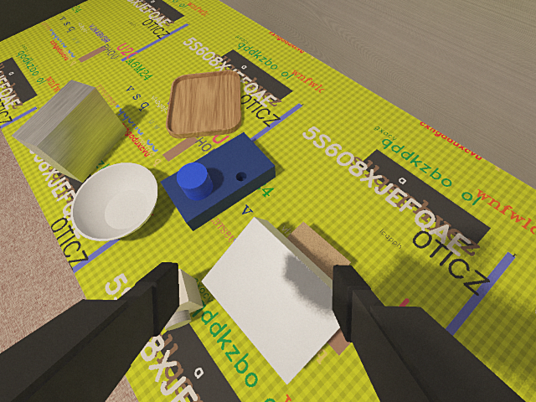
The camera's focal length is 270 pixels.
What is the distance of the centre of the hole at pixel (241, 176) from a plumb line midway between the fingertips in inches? 7.5
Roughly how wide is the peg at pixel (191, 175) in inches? 1.6
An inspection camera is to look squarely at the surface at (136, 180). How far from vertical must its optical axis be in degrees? 46
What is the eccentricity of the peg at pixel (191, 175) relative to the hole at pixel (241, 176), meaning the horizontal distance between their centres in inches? 2.5
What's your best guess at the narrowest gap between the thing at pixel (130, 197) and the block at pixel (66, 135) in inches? 1.7
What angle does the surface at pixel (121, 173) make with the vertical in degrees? 34
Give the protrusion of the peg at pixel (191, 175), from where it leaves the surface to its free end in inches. 1.3
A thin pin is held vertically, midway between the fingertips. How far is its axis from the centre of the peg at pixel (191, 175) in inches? 7.8
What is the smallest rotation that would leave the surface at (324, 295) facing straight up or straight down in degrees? 24
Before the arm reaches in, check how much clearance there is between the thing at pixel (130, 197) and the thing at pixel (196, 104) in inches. 3.6
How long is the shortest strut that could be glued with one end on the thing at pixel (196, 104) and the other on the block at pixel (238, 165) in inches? 1.5
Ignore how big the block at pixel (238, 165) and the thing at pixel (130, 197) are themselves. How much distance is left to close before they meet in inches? 0.2
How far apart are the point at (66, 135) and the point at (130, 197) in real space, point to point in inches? 5.0
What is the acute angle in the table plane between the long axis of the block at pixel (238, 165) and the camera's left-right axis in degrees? 36
